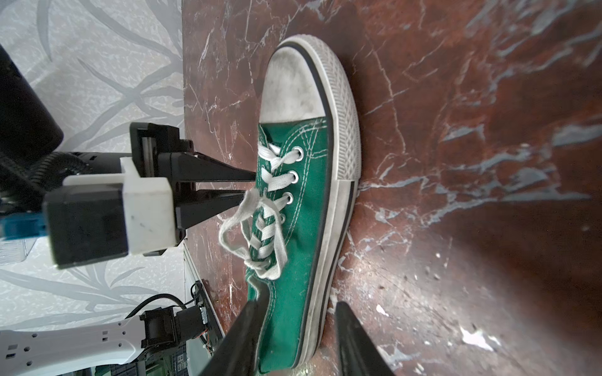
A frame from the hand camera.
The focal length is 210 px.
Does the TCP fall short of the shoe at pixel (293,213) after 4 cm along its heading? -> Yep.
